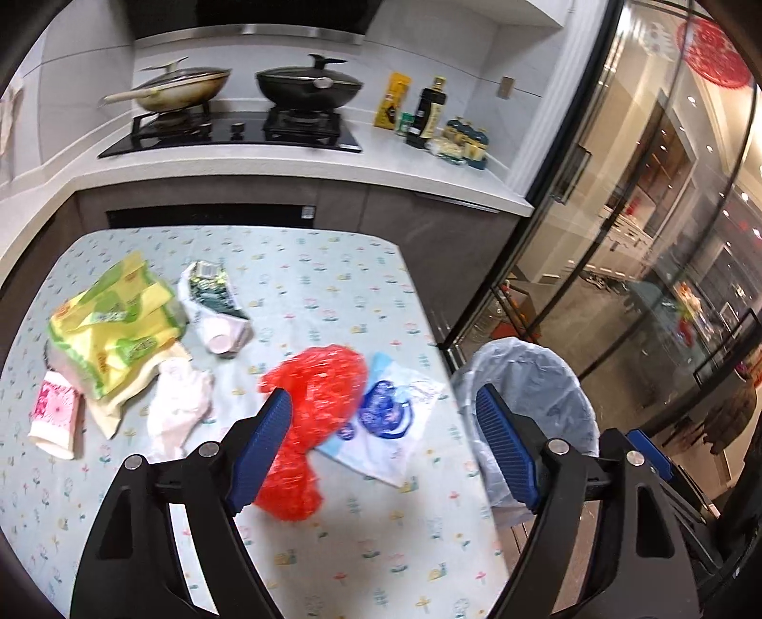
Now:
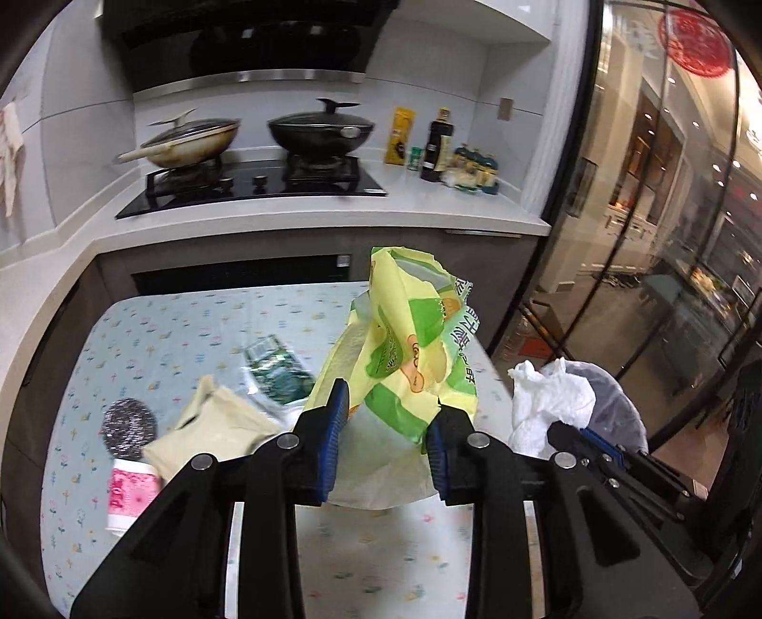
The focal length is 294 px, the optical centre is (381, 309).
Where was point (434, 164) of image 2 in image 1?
[420, 131]
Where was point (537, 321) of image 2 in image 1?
[511, 307]
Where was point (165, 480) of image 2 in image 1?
[85, 396]
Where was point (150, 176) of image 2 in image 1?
[137, 119]
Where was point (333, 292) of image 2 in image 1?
[280, 236]
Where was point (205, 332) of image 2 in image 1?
[152, 263]
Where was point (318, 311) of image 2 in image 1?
[260, 252]
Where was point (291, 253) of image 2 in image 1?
[255, 199]
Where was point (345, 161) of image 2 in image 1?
[328, 117]
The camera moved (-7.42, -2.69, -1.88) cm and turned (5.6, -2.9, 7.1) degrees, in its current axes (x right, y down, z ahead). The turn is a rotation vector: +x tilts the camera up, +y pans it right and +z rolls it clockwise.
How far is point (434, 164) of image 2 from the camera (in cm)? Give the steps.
Same point in image 1: (420, 131)
Lens distortion: too large to triangulate
Estimated depth ≈ 90.0 cm
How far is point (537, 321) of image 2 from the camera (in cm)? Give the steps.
Same point in image 1: (511, 307)
Lens distortion: too large to triangulate
Estimated depth ≈ 100.8 cm
